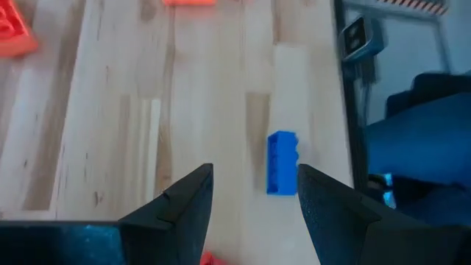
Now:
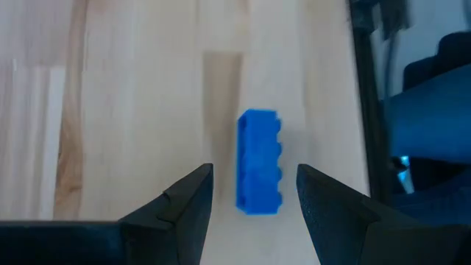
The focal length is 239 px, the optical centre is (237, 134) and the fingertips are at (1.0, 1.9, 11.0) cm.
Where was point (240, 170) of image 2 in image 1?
[270, 169]
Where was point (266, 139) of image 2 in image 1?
[289, 150]
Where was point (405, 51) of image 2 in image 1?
[377, 96]
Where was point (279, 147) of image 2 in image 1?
[297, 155]
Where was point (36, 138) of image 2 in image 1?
[143, 143]
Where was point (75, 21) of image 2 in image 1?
[166, 68]
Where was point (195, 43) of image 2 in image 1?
[239, 85]
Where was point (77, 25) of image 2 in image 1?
[168, 70]
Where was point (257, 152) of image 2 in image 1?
[284, 157]
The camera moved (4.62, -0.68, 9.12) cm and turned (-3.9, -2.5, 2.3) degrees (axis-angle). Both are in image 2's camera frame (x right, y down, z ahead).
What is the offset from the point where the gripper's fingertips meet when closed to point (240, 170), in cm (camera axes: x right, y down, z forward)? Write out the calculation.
Same point in image 1: (270, 169)
Lens distortion: small
Without the rotation = (270, 169) rotated by (3.9, 2.5, -2.3) degrees = (281, 151)
Parallax in x = 281 − 240 = 41 px
Pixels from centre = 281 − 237 = 44 px
Depth = (focal length × move right − pixels from centre × move ahead) / parallax = (239 × 4.62 − 44 × 9.12) / 41 = (1104.18 − 401.28) / 41 = 702.9 / 41 = 17.1 cm
Right of the camera = (x − centre x) × depth / focal length = (240 − 237) × 17.1 / 239 = 0.2 cm
Down from the camera = (y − centre y) × depth / focal length = (170 − 134) × 17.1 / 239 = 2.6 cm
From the fingertips = (right, down, depth) − fingertips = (0.2, 2.6, 17.1) − (1.0, 1.9, 11.0) = (-0.8, 0.7, 6.1) cm
If I closed now, would that point be between the fingertips? no
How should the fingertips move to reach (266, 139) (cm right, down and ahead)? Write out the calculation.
Same point in image 1: (289, 150)
Lens distortion: small
Without the rotation = (289, 150) rotated by (3.9, 2.5, -2.3) degrees = (300, 131)
Parallax in x = 300 − 266 = 34 px
Pixels from centre = 300 − 237 = 63 px
Depth = (focal length × move right − pixels from centre × move ahead) / parallax = (239 × 4.62 − 63 × 9.12) / 34 = (1104.18 − 574.56) / 34 = 529.62 / 34 = 15.6 cm
Right of the camera = (x − centre x) × depth / focal length = (266 − 237) × 15.6 / 239 = 1.9 cm
Down from the camera = (y − centre y) × depth / focal length = (139 − 134) × 15.6 / 239 = 0.3 cm
From the fingertips = (right, down, depth) − fingertips = (1.9, 0.3, 15.6) − (1.0, 1.9, 11.0) = (0.9, -1.6, 4.6) cm
If I closed now, would that point be between the fingertips? no
